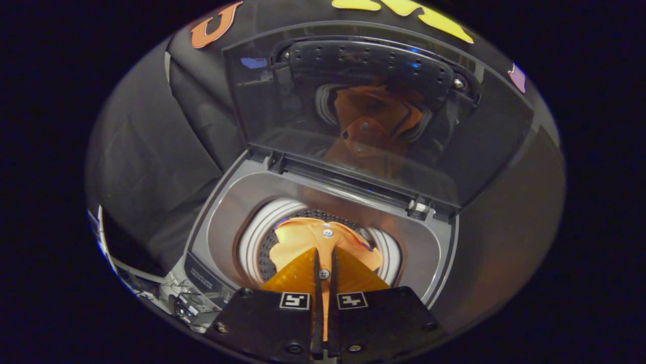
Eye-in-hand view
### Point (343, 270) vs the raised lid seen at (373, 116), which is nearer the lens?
Point (343, 270)

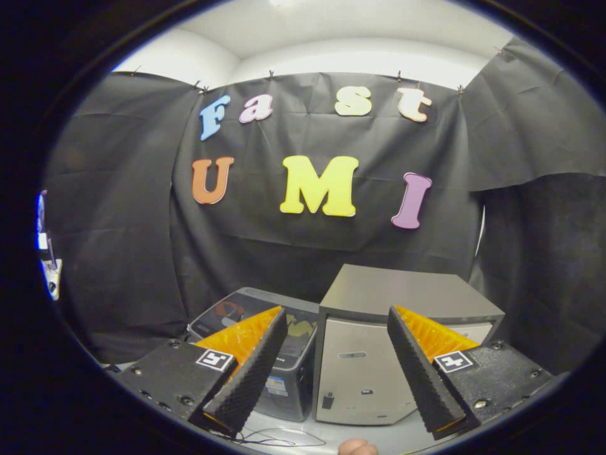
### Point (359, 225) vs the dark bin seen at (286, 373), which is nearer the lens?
The dark bin seen at (286, 373)

